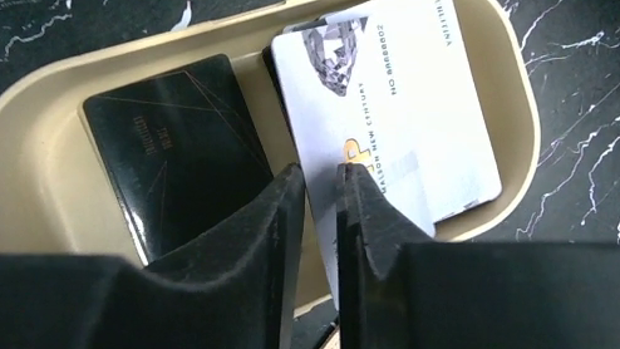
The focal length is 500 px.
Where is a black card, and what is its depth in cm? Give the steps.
Location: (175, 136)
Edges: (112, 182), (254, 128)
Span in pixels = √((254 - 112)² + (182 - 128)²) = 152 px
Real span ≈ 5.5 cm
Depth = focal length · real span / span in pixels = 500 · 5.5 / 152 = 18.1 cm
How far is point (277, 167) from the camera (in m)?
0.20
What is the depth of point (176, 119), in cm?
18.5
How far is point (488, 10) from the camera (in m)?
0.19
